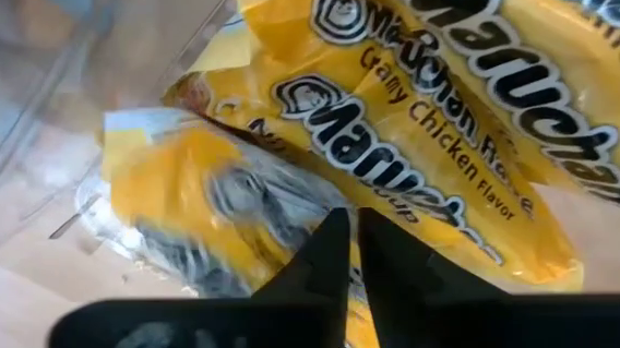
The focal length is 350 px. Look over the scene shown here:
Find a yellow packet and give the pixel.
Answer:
(191, 200)

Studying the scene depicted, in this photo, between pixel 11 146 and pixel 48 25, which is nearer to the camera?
pixel 48 25

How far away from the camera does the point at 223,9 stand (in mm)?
157

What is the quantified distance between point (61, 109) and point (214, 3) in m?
0.098

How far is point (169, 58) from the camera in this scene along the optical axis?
16.8cm

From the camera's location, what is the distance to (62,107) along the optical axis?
0.594 feet

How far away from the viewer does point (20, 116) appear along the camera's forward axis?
0.604 ft

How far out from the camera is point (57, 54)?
0.168 meters

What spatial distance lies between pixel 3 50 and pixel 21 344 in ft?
0.753

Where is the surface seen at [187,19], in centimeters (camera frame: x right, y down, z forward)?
(-5.5, -7.0, 15.9)

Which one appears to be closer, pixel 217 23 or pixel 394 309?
pixel 394 309

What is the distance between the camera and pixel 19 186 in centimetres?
20.5

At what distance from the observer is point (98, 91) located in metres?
0.177

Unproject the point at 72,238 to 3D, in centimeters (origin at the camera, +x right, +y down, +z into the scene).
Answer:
(-14.7, 4.0, 22.3)

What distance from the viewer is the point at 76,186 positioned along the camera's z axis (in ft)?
0.669

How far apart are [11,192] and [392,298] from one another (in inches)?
9.14

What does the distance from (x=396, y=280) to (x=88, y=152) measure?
0.187 m

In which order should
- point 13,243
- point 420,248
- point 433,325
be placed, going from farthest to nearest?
point 13,243 > point 420,248 > point 433,325
